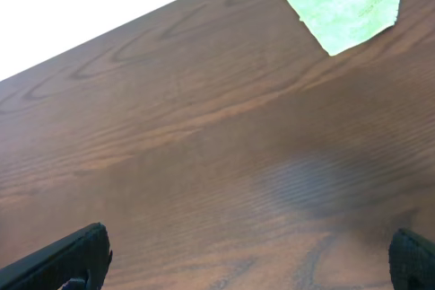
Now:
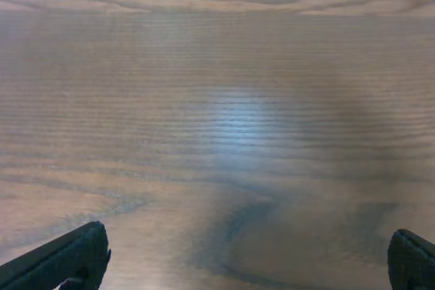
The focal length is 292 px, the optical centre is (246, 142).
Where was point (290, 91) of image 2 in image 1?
[317, 151]
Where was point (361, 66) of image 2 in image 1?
[360, 114]
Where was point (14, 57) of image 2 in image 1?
[135, 192]
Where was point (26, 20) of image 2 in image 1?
[131, 164]
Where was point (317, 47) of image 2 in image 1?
[324, 111]
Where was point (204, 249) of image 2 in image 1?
[300, 279]
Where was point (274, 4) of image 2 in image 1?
[282, 89]
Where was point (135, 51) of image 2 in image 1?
[206, 161]
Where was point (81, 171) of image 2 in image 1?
[206, 254]
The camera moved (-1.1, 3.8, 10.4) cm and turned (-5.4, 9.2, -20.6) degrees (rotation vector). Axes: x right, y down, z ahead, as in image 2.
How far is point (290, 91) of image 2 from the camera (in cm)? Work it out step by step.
Same point in image 1: (317, 151)
Lens distortion: small
With the camera's turn undone = (317, 151) rotated by (5.4, -9.2, 20.6) degrees = (267, 140)
Parallax in y = 140 − 91 = 49 px
Pixels from centre = 140 − 142 = -2 px
Depth = (focal length × move down − pixels from centre × move ahead) ÷ parallax = (292 × 3.8 − (-2) × 10.4) ÷ 49 = (1109.6 − (-20.8)) ÷ 49 = 1130.4 ÷ 49 = 23.1 cm
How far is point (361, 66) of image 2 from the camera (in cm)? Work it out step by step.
Same point in image 1: (360, 114)
Lens distortion: small
With the camera's turn undone = (360, 114) rotated by (5.4, -9.2, 20.6) degrees = (317, 121)
Parallax in y = 121 − 66 = 55 px
Pixels from centre = 121 − 142 = -21 px
Depth = (focal length × move down − pixels from centre × move ahead) ÷ parallax = (292 × 3.8 − (-21) × 10.4) ÷ 55 = (1109.6 − (-218.4)) ÷ 55 = 1328 ÷ 55 = 24.1 cm
